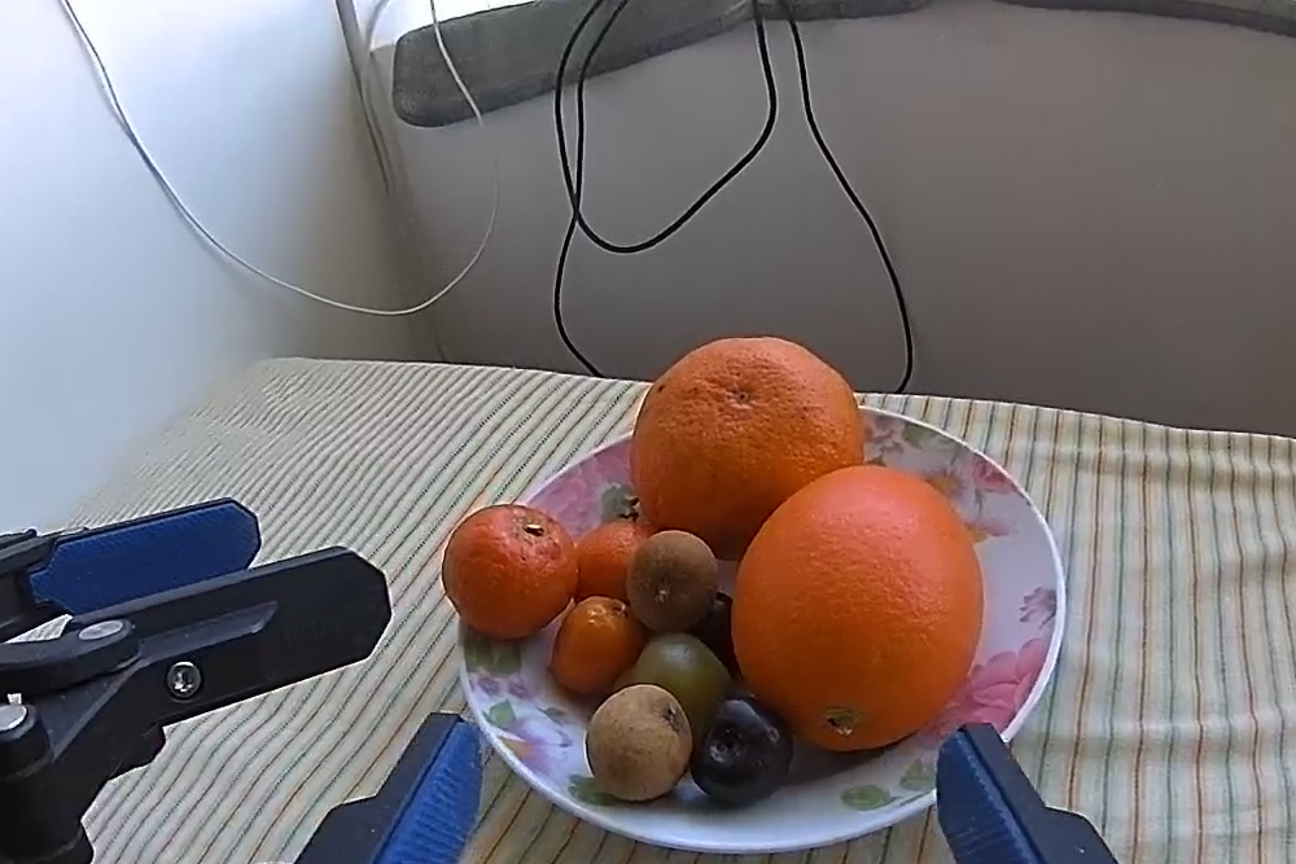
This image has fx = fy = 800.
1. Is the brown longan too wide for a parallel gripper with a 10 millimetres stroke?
yes
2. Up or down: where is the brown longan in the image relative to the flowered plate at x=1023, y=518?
down
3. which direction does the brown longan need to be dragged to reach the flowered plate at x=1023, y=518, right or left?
right
